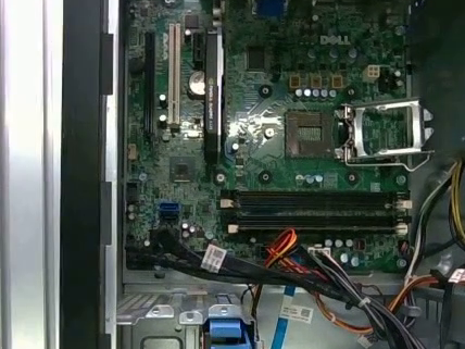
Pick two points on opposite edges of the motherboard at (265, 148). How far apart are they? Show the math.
Physical span ≈ 20.4 cm
Opposite edges: (265, 245), (267, 8)
Span in pixels = √((267 − 265)² + (245 − 8)²) = 237 px
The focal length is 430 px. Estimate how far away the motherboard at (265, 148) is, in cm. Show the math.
Depth = focal length × physical span / span in pixels = 430 × 20.4 / 237 = 37.0 cm
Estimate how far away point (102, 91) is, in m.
0.22
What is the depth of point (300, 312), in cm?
32.7
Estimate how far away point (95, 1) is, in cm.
21.2
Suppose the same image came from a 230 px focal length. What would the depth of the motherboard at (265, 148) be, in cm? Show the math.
Depth = focal length × physical span / span in pixels = 230 × 20.4 / 237 = 19.8 cm
